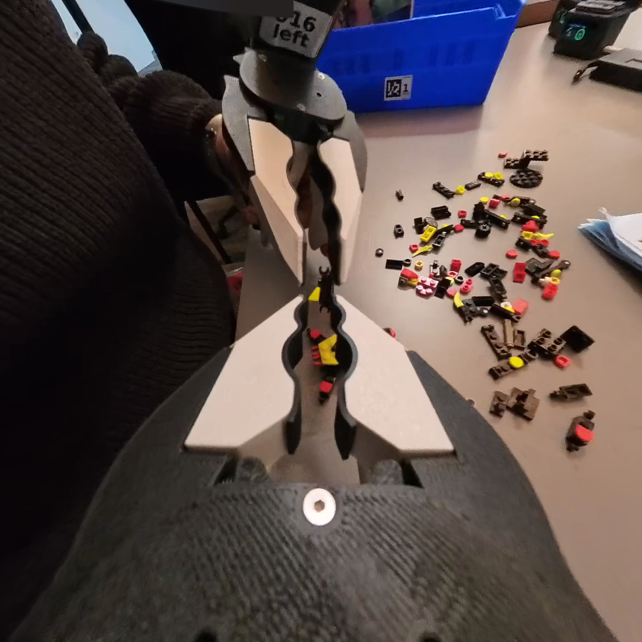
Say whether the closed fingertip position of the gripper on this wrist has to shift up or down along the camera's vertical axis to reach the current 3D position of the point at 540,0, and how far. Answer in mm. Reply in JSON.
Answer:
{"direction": "up", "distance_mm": 642}

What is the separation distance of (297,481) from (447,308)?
17.9cm

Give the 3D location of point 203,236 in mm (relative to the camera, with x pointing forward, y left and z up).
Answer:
(1500, 655, 472)

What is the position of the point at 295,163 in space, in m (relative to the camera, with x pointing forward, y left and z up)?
(0.194, 0.019, 0.114)

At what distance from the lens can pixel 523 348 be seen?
202mm

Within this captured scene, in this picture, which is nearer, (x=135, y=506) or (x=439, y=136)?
(x=135, y=506)

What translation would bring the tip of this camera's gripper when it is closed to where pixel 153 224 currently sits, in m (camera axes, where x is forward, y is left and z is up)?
(0.055, 0.129, 0.060)

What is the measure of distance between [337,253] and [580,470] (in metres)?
0.194

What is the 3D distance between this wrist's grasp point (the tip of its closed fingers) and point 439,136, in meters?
0.376

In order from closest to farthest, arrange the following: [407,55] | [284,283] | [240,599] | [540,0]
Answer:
[240,599] < [284,283] < [407,55] < [540,0]

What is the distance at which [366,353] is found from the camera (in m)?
0.092

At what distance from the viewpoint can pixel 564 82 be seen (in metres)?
0.418

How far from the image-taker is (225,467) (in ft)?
0.198

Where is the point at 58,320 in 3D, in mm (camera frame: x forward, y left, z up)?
(138, 134, 0)

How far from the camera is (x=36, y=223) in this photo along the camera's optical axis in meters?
0.129

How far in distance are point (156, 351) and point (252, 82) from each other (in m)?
0.185

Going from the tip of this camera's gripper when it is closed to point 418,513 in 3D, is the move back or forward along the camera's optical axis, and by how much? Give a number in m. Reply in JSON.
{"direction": "back", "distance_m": 0.104}

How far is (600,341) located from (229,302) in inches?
11.97

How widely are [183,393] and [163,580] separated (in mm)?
43

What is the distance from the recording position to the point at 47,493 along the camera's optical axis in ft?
0.438

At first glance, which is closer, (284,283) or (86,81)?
(86,81)

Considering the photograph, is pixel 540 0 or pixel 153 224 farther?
pixel 540 0

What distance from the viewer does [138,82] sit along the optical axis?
26.0cm

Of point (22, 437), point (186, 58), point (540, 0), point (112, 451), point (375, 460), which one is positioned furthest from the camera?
point (186, 58)

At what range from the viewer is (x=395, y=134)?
40.1cm

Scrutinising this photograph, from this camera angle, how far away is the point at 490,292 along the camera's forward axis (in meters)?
0.235

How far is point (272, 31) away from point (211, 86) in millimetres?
900
